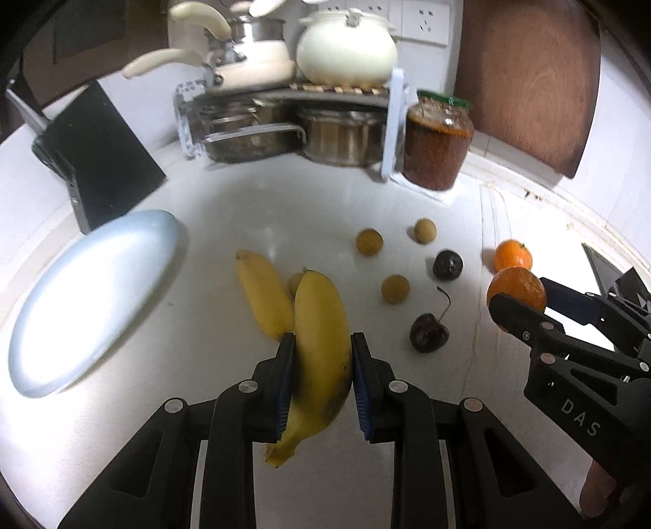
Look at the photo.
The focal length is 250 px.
**What's the camera depth reading for the spot at pixel [377, 324] (cm)? A rough figure will do.**
Around 19 cm.

**how far past the spot at pixel [343, 312] is the spot at pixel [118, 252], depth-wise
Give it in cm. A rough figure will do.**
Around 12 cm deeper.

**How far is the spot at pixel [118, 252] to the spot at pixel [343, 312] (cm)? A rough figure will do.**
That's roughly 29 cm.

**How far from the camera would you say the spot at pixel [288, 426] is (cm)? A rough figure will do.**
Estimated at 9 cm.

**What's the depth to the spot at pixel [274, 389] (cm)? A rough figure will do.**
I'd estimate 8 cm.

**closest to cam between the spot at pixel [371, 336] and the spot at pixel [392, 467]?**
The spot at pixel [392, 467], it seems.

**The spot at pixel [392, 467] from the spot at pixel [371, 336], distance (cm)? A rough figure will do.**
About 10 cm, straight-line.

